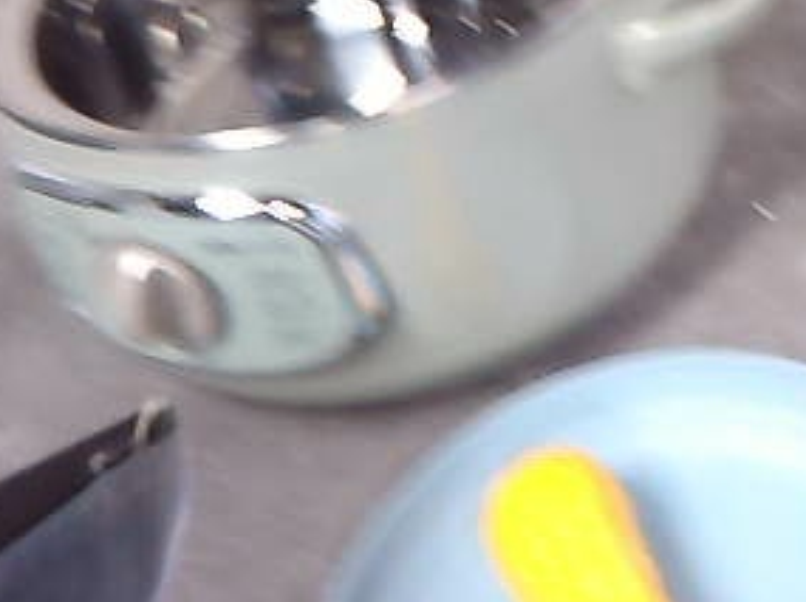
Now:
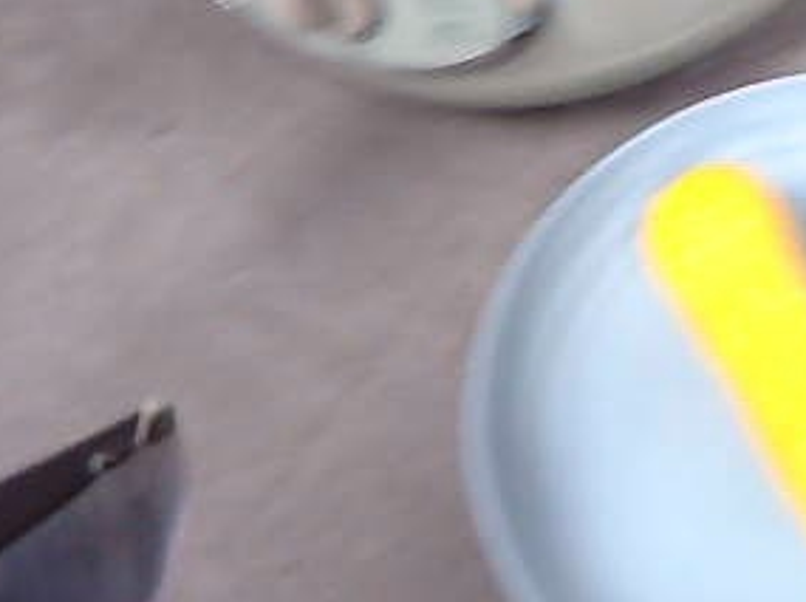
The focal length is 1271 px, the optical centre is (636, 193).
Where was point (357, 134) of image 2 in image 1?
[204, 425]
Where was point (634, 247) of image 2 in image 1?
[477, 537]
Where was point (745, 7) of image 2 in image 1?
[582, 297]
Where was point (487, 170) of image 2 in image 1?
[334, 460]
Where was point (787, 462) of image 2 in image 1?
out of view
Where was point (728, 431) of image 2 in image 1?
out of view
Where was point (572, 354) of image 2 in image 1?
out of view
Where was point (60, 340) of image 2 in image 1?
out of view
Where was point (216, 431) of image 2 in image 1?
out of view
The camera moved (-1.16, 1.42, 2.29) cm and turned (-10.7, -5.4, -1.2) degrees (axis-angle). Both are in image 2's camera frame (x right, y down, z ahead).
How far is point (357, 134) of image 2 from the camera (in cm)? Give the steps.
In image 1: (204, 425)
Lens distortion: small
With the camera's turn undone = (204, 425) rotated by (10.7, 5.4, 1.2) degrees = (338, 175)
Disparity in y = 175 - 134 = 41 px
Pixels from centre = 175 - 193 = -18 px
Depth = (focal length * move down - pixels from centre * move ahead) / disparity = (1271 * 1.42 - (-18) * 2.29) / 41 = (1804.82 - (-41.22)) / 41 = 1846.04 / 41 = 45.0 cm
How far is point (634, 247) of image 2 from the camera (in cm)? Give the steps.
In image 1: (477, 537)
Lens distortion: small
With the camera's turn undone = (477, 537) rotated by (10.7, 5.4, 1.2) degrees = (597, 288)
Disparity in y = 288 - 247 = 41 px
Pixels from centre = 288 - 193 = 95 px
Depth = (focal length * move down - pixels from centre * move ahead) / disparity = (1271 * 1.42 - 95 * 2.29) / 41 = (1804.82 - 217.55) / 41 = 1587.27 / 41 = 38.7 cm
